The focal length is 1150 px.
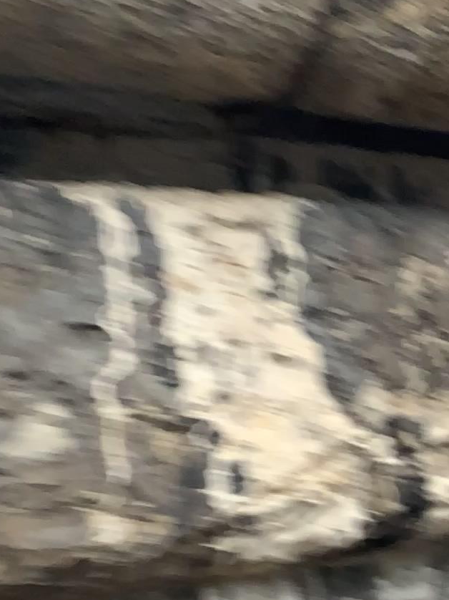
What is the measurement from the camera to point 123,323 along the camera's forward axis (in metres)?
0.95

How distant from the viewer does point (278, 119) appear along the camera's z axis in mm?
1178

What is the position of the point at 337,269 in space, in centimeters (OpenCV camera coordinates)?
(11, -3, 108)

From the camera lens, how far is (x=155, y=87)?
0.97 meters

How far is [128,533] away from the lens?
91 cm

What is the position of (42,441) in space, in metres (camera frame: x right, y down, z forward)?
(-0.14, 0.11, 0.88)

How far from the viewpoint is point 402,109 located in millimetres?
1133

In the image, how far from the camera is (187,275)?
3.25 ft

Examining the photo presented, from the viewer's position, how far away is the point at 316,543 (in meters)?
1.03

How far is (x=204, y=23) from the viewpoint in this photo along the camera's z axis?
36.4 inches

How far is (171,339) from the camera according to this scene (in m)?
0.97
